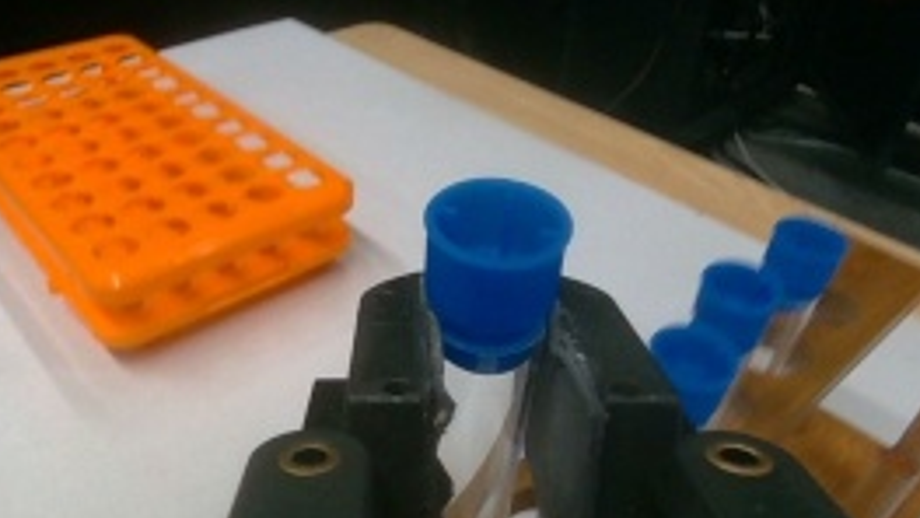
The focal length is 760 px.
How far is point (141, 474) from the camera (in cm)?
27.2
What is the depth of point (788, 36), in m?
1.833
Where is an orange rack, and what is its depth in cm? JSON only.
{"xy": [173, 208], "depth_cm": 32.4}
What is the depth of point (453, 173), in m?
0.449
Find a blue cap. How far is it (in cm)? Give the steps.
Pixel: (806, 250)
Edge pixels: (766, 246), (832, 278)
Span in the image = √((832 − 766)² + (278 − 246)²) = 73 px
Actual span ≈ 1.6 cm
Distance from the camera = focal length × actual span / span in the image = 760 × 1.6 / 73 = 16.7 cm
